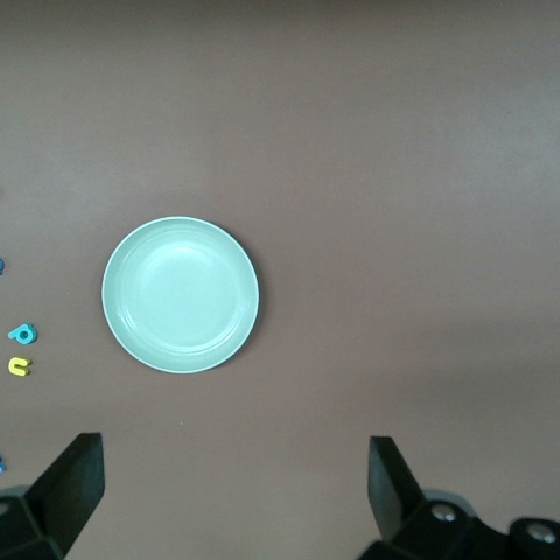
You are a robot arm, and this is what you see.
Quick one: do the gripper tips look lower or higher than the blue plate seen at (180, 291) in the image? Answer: lower
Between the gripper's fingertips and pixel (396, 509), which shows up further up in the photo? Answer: the gripper's fingertips
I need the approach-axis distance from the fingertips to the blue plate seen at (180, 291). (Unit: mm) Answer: about 426 millimeters
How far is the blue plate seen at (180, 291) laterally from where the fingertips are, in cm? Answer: left by 10.2 centimeters
